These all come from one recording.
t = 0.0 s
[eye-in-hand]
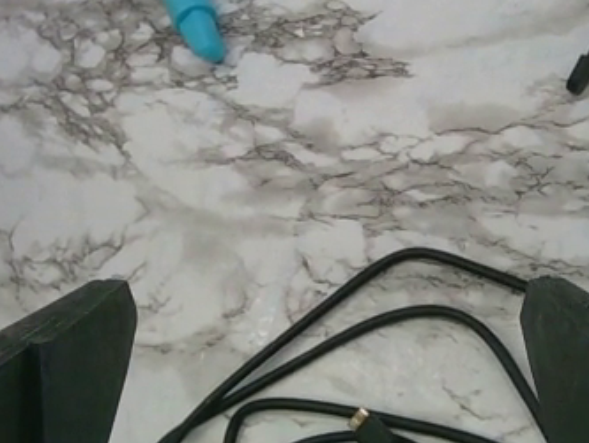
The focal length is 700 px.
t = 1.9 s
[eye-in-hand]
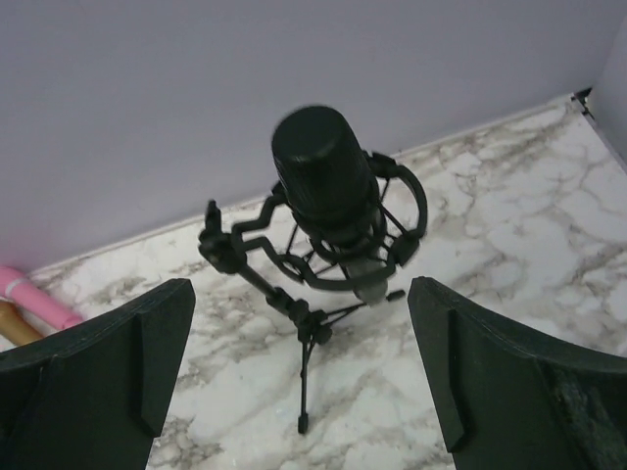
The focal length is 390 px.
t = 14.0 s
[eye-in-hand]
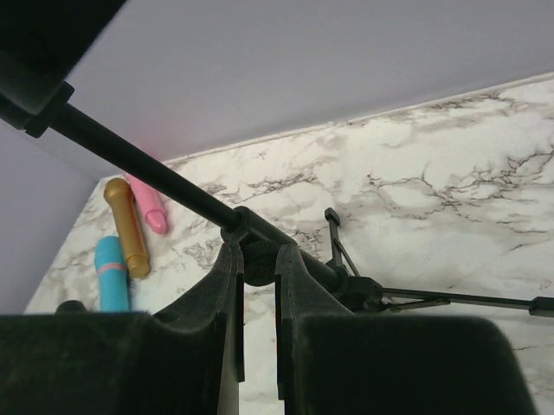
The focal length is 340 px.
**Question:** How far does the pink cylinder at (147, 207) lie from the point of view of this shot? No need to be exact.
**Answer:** 20 in

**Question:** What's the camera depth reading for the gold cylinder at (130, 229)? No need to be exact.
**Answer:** 20 in

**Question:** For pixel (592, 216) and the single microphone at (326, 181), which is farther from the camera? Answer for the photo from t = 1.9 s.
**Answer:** pixel (592, 216)

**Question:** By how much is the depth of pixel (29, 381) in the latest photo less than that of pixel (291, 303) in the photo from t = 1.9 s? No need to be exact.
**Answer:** 12 in

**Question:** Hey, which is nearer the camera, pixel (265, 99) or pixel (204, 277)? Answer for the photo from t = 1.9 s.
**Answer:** pixel (265, 99)

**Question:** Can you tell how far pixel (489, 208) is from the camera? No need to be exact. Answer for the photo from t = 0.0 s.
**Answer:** 15 in

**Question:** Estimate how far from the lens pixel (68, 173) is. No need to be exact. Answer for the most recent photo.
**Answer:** 30 in

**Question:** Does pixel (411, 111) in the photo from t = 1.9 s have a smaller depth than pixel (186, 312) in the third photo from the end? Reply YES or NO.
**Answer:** NO

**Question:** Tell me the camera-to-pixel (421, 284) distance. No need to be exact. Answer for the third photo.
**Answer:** 10 in

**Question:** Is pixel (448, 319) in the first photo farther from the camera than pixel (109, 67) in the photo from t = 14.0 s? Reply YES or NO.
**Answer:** NO

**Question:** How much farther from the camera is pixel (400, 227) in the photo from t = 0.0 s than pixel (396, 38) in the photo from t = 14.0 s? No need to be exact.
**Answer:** 3 in

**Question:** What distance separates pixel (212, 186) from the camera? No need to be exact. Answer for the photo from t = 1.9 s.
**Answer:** 22 in

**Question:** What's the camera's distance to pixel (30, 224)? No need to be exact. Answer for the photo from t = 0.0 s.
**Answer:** 20 in

